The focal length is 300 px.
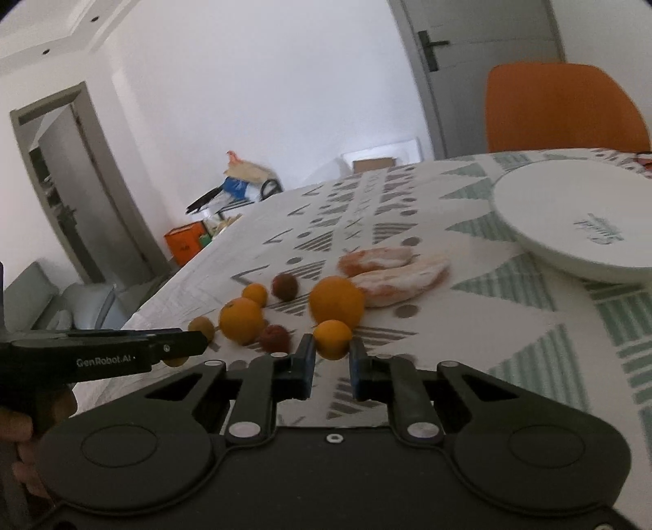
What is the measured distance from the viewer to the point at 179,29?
1433mm

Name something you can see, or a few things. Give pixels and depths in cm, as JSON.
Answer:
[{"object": "white plate", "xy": [571, 228], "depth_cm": 21.7}]

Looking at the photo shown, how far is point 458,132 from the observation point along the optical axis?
1.45 meters

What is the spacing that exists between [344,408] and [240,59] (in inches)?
80.78

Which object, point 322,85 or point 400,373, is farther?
point 322,85

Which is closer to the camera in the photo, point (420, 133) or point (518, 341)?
point (518, 341)

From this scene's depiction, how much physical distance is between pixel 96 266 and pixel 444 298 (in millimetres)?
3453

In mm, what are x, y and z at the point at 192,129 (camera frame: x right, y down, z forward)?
(-1054, -1041, 1907)

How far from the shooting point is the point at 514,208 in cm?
24.1

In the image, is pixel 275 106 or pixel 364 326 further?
pixel 275 106

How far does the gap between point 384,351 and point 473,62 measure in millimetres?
1658

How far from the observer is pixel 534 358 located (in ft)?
0.48

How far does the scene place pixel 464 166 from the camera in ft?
1.39

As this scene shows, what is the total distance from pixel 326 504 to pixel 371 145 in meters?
1.81

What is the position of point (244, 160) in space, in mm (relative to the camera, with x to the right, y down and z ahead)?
(-631, -763, 1961)

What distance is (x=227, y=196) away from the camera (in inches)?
76.53

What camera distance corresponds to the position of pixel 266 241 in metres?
0.42

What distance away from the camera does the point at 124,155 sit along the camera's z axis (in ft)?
6.85
